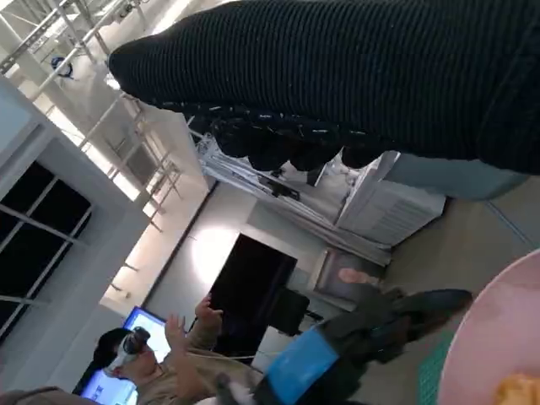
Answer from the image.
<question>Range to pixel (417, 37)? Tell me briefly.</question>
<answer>Around 2.9 inches.</answer>
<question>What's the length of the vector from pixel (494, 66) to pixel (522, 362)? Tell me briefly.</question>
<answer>About 12.3 inches apart.</answer>
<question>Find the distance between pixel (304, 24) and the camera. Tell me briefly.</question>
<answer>About 3.3 inches.</answer>
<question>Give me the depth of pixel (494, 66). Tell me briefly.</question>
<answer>2.6 inches or so.</answer>
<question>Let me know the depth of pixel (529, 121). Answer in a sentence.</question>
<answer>It's about 2.6 inches away.</answer>
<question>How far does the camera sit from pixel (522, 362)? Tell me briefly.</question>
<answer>Maybe 11.0 inches.</answer>
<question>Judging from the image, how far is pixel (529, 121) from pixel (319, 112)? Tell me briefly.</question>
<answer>Just about 1.7 inches.</answer>
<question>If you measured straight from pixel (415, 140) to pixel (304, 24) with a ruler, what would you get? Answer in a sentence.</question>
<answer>That's roughly 1.5 inches.</answer>
